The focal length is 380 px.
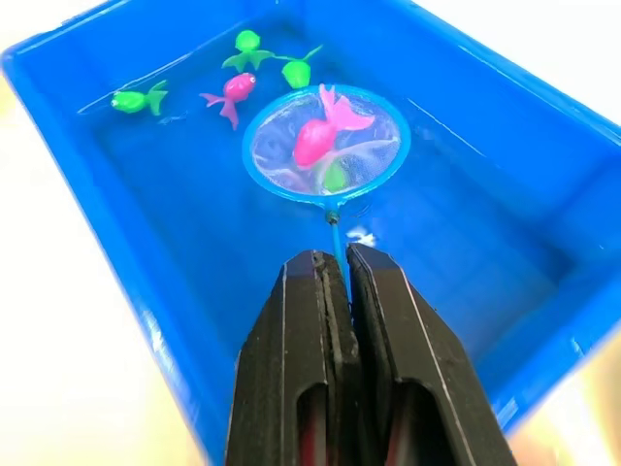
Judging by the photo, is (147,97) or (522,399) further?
(147,97)

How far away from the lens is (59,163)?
0.177 metres

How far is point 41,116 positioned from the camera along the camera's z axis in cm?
19.8

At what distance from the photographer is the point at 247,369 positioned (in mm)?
60

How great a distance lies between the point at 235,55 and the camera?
0.917ft

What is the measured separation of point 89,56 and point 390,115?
207 mm

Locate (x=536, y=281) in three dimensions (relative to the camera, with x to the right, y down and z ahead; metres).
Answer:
(0.108, 0.024, 0.180)

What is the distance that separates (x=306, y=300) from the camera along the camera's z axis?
2.68 inches

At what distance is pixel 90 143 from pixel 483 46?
243mm

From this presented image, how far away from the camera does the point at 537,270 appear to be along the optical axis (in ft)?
0.596

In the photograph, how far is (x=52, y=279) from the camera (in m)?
0.220

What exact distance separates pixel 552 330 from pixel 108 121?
11.22 inches

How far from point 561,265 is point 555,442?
3.11 inches

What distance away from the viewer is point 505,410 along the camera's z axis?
0.110m

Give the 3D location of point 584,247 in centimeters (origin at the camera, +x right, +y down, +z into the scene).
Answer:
(12.9, 0.8, 17.7)

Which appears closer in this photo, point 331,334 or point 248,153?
point 331,334
